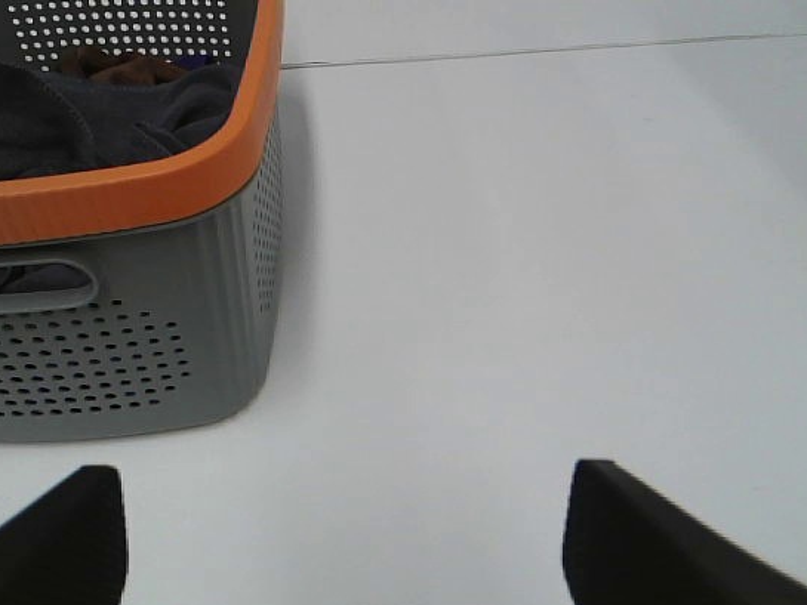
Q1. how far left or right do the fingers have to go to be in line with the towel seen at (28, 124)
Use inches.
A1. left: 7.2 inches

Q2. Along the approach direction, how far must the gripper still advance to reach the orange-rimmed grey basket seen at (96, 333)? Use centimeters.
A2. 22.2 centimeters

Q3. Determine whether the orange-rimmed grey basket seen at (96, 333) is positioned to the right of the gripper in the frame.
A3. no

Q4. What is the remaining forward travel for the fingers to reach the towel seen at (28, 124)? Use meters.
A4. 0.353 meters

